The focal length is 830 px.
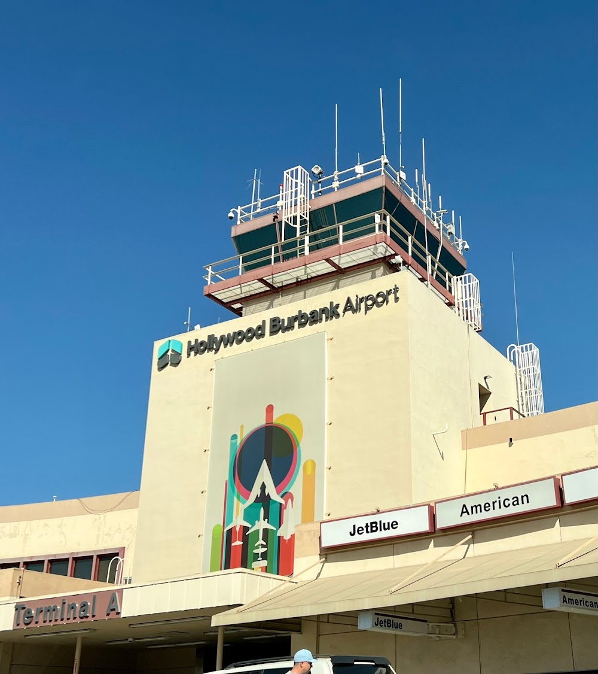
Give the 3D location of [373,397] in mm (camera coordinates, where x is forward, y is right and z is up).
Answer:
(25781, 2308, -1882)

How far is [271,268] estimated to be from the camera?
31750 mm

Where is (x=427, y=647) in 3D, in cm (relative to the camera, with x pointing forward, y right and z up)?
(1822, 282, -681)

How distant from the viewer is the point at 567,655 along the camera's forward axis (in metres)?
16.2

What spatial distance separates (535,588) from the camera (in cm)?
1706

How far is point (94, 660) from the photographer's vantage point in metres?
29.8

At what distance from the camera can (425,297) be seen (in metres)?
27.4

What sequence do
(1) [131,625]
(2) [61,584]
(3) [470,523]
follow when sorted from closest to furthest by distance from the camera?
(3) [470,523]
(1) [131,625]
(2) [61,584]

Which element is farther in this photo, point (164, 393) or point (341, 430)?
point (164, 393)

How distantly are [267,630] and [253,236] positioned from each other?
18.1m

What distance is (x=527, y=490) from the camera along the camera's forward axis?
17.6 m

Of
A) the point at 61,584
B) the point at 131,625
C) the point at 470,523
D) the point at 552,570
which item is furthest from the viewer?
the point at 61,584

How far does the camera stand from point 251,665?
1210cm

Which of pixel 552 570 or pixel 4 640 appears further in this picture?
pixel 4 640

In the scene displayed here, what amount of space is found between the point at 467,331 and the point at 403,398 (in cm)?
612

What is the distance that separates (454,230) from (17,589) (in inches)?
879

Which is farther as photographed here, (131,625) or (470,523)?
(131,625)

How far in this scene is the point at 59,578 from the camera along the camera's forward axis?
2869 centimetres

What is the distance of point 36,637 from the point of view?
2636 cm

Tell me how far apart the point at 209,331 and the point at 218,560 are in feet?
27.7

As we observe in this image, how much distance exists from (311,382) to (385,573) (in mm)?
9267

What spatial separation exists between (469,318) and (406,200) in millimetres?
5260

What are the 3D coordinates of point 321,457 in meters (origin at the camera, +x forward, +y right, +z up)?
(26.12, 0.70, -3.77)
